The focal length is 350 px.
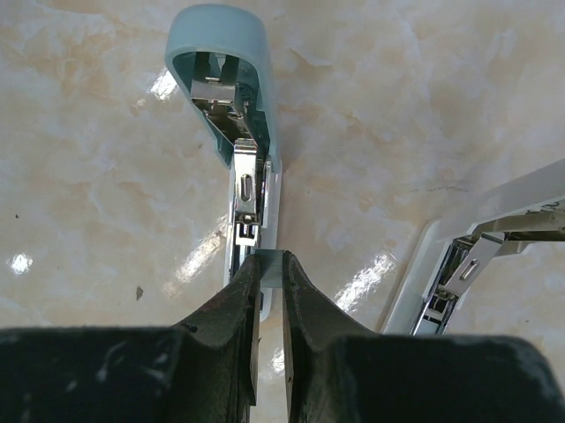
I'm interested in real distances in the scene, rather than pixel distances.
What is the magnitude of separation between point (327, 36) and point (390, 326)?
6.85 inches

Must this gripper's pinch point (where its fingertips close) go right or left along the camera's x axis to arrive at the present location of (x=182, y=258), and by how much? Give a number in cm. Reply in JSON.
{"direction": "left", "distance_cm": 5.9}

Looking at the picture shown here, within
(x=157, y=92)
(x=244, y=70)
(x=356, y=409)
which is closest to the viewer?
(x=356, y=409)

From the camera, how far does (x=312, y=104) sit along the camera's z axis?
0.200 metres

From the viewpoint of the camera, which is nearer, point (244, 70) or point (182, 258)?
point (244, 70)

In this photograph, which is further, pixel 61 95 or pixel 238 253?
pixel 61 95

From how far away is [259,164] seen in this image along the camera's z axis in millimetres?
167

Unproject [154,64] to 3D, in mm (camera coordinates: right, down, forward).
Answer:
(-76, -89, 204)

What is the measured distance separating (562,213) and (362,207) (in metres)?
0.104

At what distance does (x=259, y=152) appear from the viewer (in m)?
0.161

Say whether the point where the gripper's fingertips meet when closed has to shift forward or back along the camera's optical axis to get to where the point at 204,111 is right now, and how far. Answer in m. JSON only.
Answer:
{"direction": "back", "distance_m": 0.037}

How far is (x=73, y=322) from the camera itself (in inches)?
8.89

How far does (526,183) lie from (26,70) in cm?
27.0

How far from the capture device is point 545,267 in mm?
202

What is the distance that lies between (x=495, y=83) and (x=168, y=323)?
9.58 inches

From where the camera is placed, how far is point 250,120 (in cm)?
13.0

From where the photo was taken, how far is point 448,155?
19.9 centimetres

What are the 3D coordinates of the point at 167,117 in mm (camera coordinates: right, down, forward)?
(-69, -58, 207)

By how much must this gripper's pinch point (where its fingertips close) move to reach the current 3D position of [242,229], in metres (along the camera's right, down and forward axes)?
(-0.017, -0.012, 0.033)

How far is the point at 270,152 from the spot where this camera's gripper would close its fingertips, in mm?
49

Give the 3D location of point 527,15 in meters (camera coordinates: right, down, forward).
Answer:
(0.134, -0.109, 0.188)

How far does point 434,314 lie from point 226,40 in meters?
0.166

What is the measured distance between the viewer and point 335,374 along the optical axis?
39mm

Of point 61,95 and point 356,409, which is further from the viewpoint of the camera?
point 61,95

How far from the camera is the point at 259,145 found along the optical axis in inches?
6.16

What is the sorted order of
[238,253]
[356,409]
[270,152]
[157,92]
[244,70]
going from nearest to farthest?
[356,409]
[244,70]
[270,152]
[238,253]
[157,92]

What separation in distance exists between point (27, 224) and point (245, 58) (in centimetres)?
20.7
